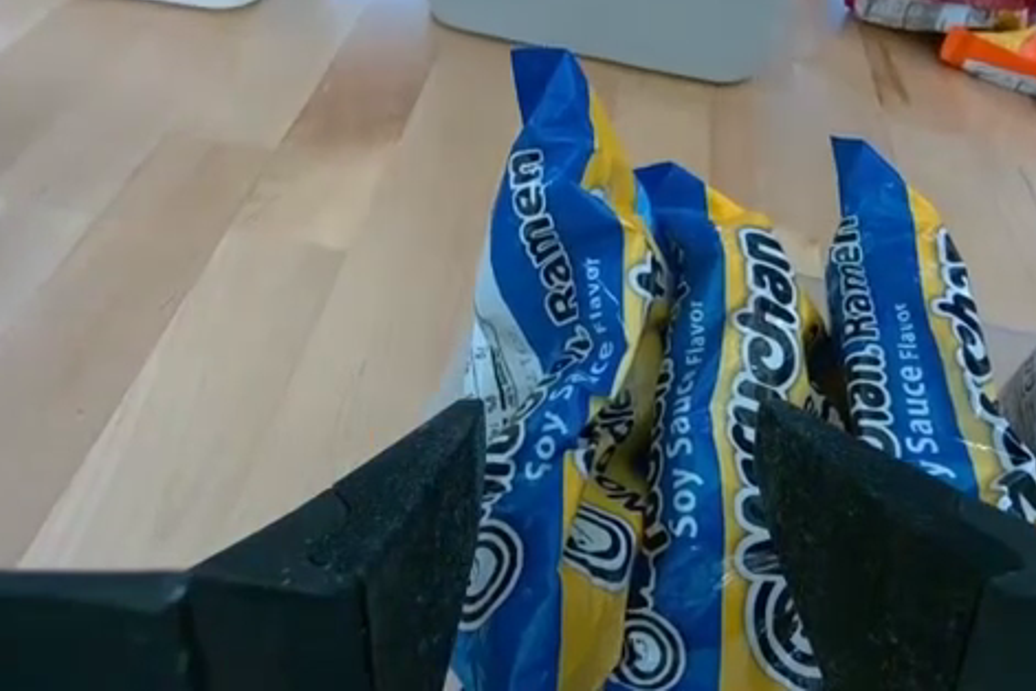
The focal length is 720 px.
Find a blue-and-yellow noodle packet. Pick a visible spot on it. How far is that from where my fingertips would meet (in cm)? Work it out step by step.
Where the fingertips would meet: at (617, 426), depth ≈ 11.0 cm
Blue-and-yellow noodle packet: at (924, 412), depth ≈ 13.7 cm
Forward = object depth - fingertip depth = 13.7 - 11.0 = 2.7 cm
Right of the fingertips ≈ 6.2 cm
Down from the fingertips ≈ 0.2 cm
Distance = √(forward² + right² + down²) = √(2.7² + 6.2² + 0.2²) = 6.8 cm
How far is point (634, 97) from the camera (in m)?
0.36
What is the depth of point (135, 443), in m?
0.21
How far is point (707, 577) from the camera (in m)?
0.12
